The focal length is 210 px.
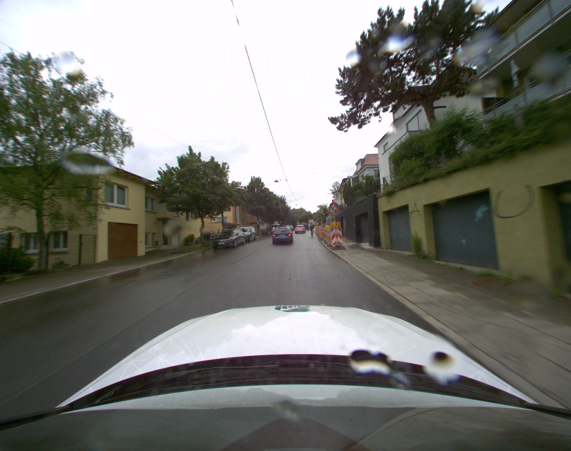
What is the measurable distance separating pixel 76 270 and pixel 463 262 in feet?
52.4

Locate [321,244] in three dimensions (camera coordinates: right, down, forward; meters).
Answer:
(2.46, 1.50, 16.28)

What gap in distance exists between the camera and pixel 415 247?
8.82 m

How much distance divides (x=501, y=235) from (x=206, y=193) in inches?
650

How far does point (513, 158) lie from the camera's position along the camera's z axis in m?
4.79

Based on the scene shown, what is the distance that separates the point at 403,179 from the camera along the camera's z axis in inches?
390

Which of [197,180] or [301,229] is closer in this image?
[197,180]

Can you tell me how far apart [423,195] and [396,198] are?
2.14m

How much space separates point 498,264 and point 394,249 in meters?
5.79

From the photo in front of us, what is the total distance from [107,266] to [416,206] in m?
14.7

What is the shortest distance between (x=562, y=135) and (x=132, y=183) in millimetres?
19805

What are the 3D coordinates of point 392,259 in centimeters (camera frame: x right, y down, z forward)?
(400, 134, 832)

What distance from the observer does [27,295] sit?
562 cm

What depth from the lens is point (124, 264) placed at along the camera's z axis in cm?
1121

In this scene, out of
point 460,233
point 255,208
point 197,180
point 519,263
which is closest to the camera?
point 519,263

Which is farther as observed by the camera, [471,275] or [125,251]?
[125,251]

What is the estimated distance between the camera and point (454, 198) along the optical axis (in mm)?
7051

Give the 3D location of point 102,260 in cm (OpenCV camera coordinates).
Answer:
(-1104, 213, 1262)

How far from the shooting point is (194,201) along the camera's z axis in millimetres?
18815

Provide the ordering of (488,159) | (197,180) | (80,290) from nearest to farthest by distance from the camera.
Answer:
1. (488,159)
2. (80,290)
3. (197,180)

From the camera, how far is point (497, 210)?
5.22 m

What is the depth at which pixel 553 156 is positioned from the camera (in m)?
4.06

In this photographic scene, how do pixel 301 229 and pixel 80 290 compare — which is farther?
pixel 301 229
